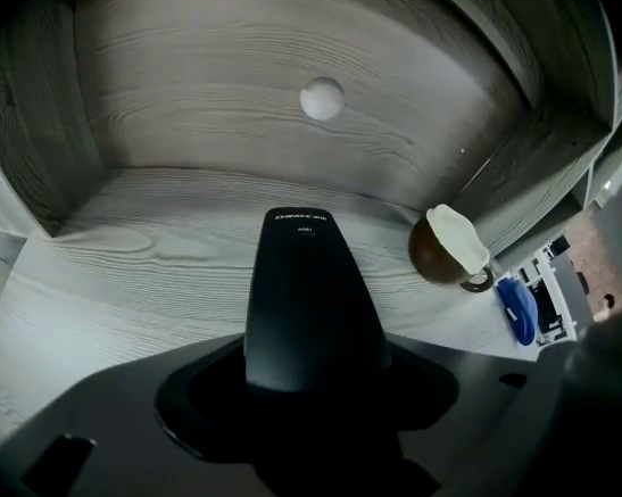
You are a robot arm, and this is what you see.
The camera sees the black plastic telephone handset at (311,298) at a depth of 10.7 centimeters.
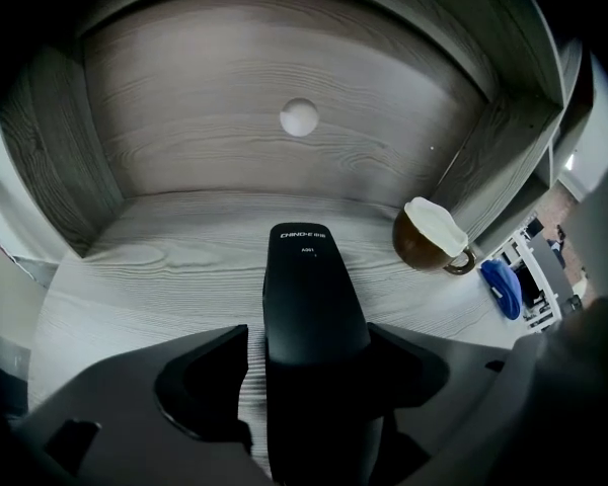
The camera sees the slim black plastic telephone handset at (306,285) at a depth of 10.4 centimeters.
